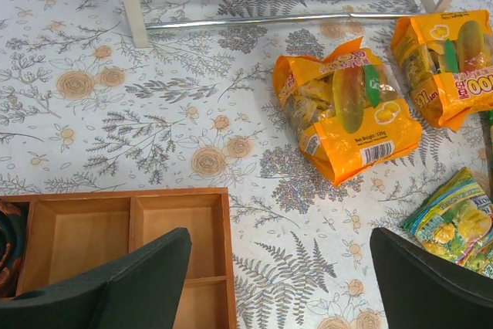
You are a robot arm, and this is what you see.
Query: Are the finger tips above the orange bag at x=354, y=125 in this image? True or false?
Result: False.
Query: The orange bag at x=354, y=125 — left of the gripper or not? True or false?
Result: false
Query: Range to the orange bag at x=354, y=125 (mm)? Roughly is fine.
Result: Roughly 373 mm from the viewpoint.
